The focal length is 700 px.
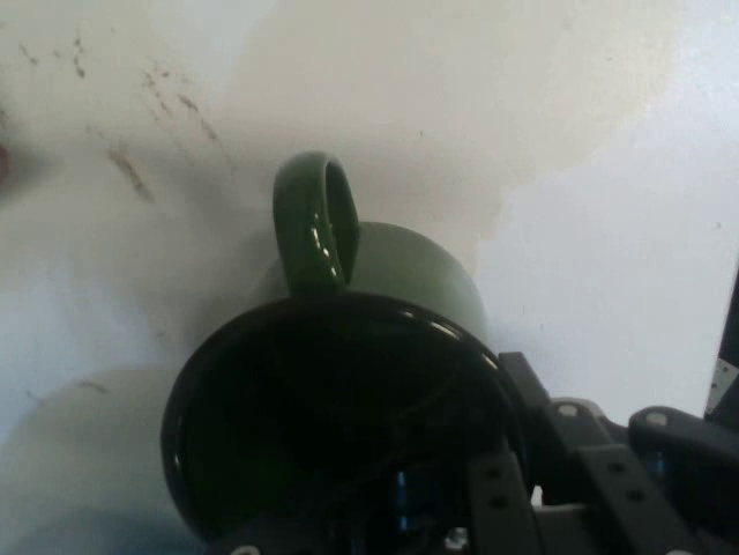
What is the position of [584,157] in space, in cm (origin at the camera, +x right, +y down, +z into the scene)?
(7.6, -4.3, 25.1)

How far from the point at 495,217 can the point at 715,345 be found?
0.309 ft

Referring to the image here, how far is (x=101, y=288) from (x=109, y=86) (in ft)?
0.249

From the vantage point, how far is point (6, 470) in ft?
0.948

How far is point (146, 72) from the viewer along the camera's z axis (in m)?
0.254

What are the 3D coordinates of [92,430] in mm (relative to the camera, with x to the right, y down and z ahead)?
(-112, 62, 283)

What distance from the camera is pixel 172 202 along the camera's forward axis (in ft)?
0.863

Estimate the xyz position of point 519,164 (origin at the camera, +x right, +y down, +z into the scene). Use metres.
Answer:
(0.053, -0.040, 0.253)

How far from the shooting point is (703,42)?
0.791 feet

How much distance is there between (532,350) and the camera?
266 millimetres

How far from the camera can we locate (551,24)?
0.243 m

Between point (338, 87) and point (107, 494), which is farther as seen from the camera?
point (107, 494)

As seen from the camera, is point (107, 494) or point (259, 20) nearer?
point (259, 20)

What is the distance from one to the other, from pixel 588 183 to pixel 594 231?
0.059ft

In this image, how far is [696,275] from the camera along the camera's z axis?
25.7 cm

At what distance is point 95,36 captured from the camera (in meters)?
0.253

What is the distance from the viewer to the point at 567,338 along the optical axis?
0.264 meters

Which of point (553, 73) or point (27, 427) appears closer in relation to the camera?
point (553, 73)

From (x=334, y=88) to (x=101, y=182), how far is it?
9.4 cm

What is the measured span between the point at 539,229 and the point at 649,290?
46 mm

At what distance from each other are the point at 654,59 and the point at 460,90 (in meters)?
0.067
